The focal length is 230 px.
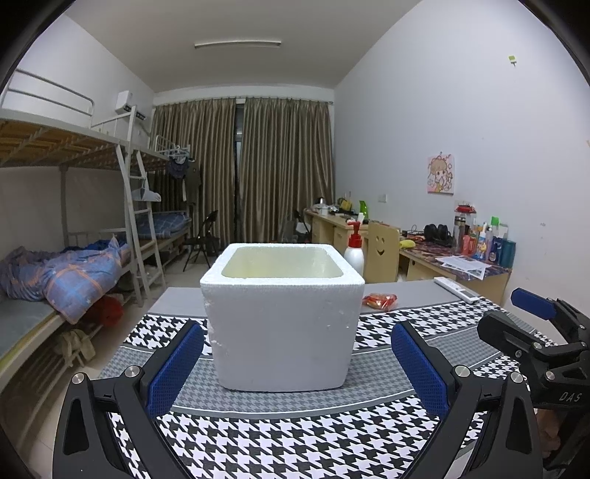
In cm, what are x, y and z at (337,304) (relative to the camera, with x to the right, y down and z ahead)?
(4.3, 5.0, 23.2)

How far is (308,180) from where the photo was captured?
3.800m

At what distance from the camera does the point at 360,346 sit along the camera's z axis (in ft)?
1.214

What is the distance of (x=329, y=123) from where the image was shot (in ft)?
11.795

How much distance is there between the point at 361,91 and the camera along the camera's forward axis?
244.7 centimetres

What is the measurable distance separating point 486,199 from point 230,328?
1532 millimetres

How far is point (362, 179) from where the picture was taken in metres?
2.772

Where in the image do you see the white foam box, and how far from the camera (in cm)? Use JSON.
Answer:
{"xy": [282, 321], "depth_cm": 23.1}

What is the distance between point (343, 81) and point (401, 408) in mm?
4280

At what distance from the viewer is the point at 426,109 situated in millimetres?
1382

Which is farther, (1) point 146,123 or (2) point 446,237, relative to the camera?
(1) point 146,123

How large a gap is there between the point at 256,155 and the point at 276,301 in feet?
12.500

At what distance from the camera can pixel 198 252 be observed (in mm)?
3285

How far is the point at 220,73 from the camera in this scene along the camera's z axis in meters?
2.702

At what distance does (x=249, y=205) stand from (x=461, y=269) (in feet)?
11.246

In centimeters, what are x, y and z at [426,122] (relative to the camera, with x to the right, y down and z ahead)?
(108.9, -112.1, 142.8)

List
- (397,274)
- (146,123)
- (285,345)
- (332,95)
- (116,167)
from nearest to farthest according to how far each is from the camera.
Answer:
1. (285,345)
2. (397,274)
3. (116,167)
4. (146,123)
5. (332,95)

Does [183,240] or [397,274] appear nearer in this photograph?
[397,274]
